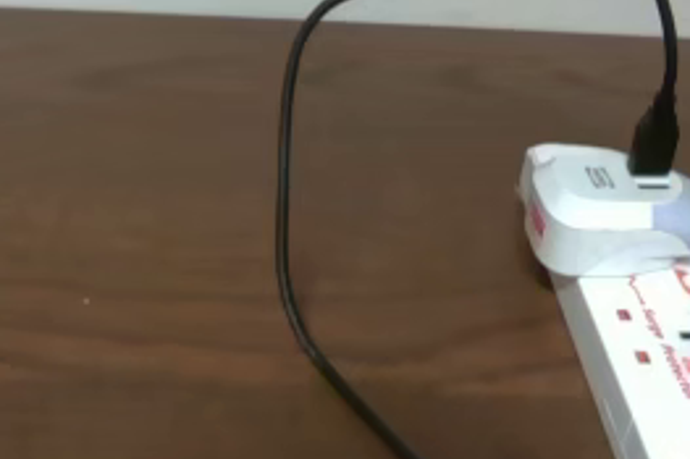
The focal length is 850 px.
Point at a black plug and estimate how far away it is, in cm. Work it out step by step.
Position in the image: (657, 127)
Endpoints: (645, 177), (667, 90)
Span in the image = sqrt((667 - 645)^2 + (177 - 90)^2) = 90 px
True span: about 3.7 cm
Distance from the camera = focal length * true span / span in the image = 850 * 3.7 / 90 = 34.9 cm
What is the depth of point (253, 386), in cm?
32.1
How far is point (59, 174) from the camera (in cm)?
43.6
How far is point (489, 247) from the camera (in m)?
0.400
